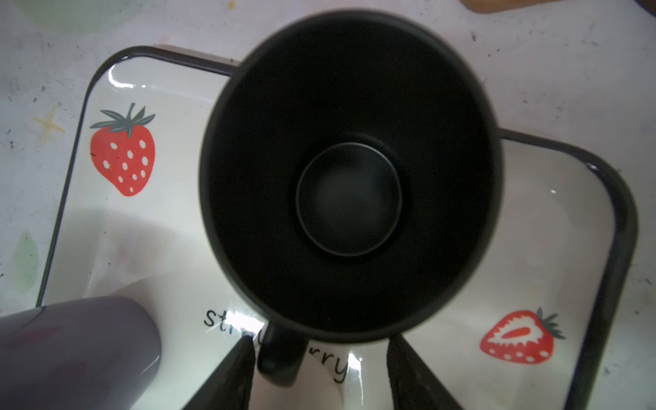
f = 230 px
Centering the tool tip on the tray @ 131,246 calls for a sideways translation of fourteen centimetres left.
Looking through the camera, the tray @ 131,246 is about eighteen centimetres away.
